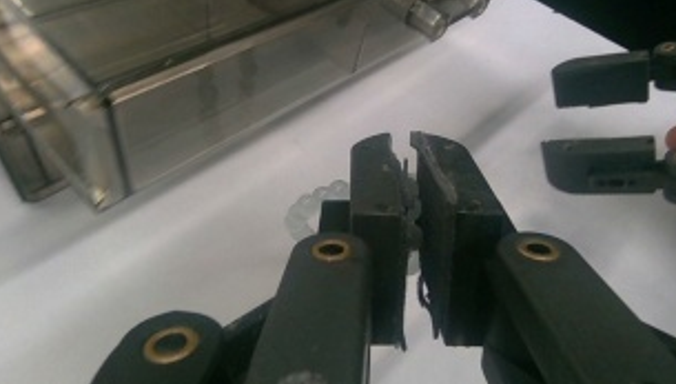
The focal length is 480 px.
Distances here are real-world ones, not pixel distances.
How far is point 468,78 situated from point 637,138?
116 millimetres

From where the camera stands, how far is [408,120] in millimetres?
238

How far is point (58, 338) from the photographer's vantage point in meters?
0.146

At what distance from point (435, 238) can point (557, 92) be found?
174 millimetres

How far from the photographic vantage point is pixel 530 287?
6.5 centimetres

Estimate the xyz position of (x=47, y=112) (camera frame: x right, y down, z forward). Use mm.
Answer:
(-60, -16, 99)

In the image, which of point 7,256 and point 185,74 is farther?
point 7,256

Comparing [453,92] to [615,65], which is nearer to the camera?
[615,65]

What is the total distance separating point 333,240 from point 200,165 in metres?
0.133

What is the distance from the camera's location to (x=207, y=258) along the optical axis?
0.171 meters

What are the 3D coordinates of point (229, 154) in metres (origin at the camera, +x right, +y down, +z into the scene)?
(-0.046, -0.016, 0.203)

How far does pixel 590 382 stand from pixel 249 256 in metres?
0.137

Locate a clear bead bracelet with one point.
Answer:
(313, 209)

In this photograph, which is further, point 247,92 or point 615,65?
point 615,65

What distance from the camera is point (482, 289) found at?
81 millimetres

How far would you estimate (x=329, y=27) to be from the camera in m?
0.114

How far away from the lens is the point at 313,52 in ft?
0.381

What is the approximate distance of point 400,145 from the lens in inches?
8.90
